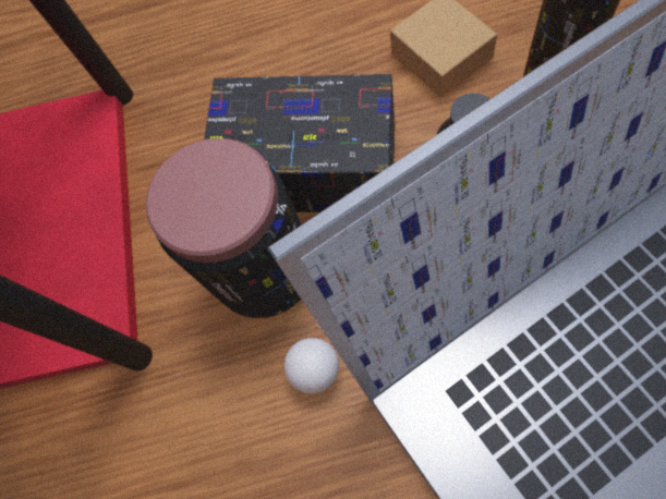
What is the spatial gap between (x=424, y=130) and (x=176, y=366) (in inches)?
11.31

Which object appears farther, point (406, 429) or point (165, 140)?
point (165, 140)

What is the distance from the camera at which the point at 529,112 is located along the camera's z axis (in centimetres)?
25.2

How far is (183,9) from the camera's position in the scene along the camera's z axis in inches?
23.33

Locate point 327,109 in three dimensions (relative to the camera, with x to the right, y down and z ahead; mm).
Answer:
(-4, -108, 442)

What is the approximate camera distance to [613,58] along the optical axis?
0.849ft

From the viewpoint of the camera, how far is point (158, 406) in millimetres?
445

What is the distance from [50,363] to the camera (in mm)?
455

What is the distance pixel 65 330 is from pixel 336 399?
19.0 centimetres

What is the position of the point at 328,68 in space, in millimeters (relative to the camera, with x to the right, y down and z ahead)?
(-4, -171, 542)

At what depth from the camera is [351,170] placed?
420mm

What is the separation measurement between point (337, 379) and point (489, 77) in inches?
11.84

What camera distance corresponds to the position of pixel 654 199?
1.436 ft

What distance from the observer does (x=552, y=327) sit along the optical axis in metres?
0.41

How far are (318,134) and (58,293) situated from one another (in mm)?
248
